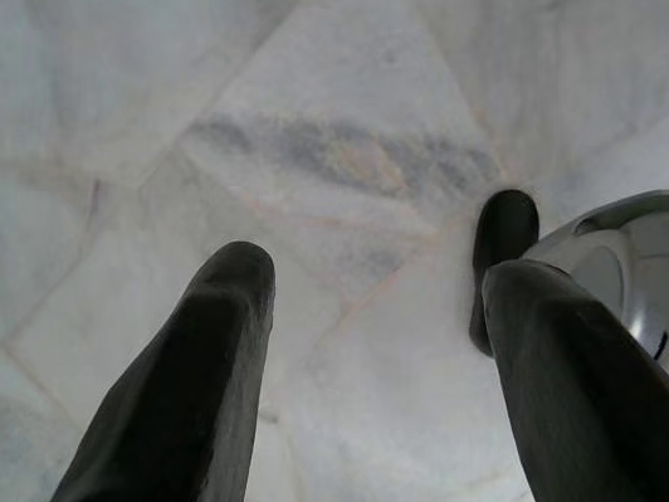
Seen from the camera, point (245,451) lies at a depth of 8 cm.
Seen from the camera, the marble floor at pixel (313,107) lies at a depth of 63 cm.
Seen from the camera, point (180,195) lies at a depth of 66 cm.
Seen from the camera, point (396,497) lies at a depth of 65 cm.
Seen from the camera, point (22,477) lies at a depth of 72 cm.
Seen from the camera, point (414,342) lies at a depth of 63 cm.
